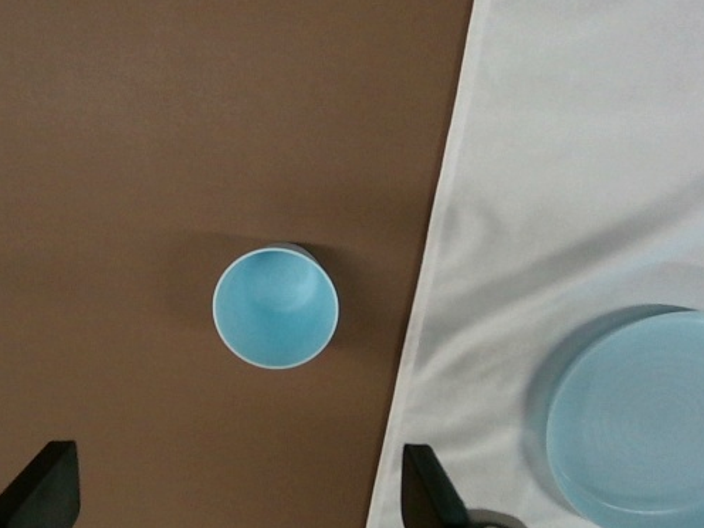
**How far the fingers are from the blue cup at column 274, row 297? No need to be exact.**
26 cm.

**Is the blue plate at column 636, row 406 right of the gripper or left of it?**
Should be right.

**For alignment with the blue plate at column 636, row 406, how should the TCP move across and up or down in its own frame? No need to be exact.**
Shift 29 cm to the right and 7 cm down.

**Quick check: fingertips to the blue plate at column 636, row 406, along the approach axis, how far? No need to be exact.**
Roughly 25 cm ahead of the tips.

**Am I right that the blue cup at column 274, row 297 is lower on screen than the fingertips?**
No.

